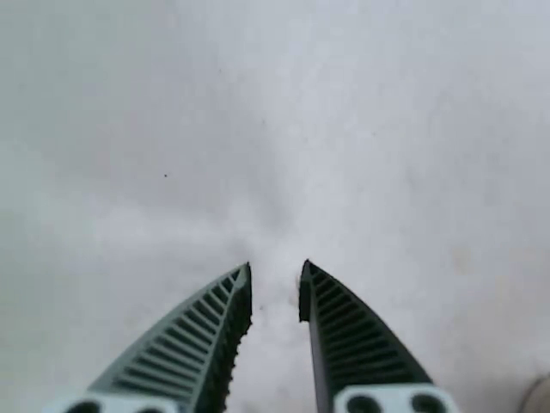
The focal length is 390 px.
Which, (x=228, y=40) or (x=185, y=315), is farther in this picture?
(x=228, y=40)

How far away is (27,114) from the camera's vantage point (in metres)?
0.144

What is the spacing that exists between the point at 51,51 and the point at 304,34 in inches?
3.53

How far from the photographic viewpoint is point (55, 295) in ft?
0.536

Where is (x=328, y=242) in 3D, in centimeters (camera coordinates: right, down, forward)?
(2.6, 1.7, 16.2)

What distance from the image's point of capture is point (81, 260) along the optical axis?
0.160 meters

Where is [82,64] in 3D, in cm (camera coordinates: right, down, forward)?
(-6.5, -4.9, 14.0)

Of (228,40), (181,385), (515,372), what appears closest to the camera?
(181,385)

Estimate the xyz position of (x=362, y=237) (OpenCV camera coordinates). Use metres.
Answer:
(0.040, 0.015, 0.163)

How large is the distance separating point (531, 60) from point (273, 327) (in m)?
0.147

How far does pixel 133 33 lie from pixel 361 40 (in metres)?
0.081

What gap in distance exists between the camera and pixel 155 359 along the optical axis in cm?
8.4

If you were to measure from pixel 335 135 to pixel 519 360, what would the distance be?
0.456 ft

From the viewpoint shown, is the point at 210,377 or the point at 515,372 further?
the point at 515,372

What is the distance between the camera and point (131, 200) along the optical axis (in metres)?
0.154

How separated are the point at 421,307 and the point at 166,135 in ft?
0.427

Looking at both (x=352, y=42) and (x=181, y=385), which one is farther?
(x=352, y=42)

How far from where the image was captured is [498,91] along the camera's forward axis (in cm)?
15.0

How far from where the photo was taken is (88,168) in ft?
0.492

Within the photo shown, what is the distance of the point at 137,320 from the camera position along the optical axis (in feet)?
0.552

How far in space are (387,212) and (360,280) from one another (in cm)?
3.1

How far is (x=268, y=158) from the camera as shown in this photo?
0.498ft

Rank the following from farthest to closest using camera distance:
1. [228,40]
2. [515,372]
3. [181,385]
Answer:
1. [515,372]
2. [228,40]
3. [181,385]
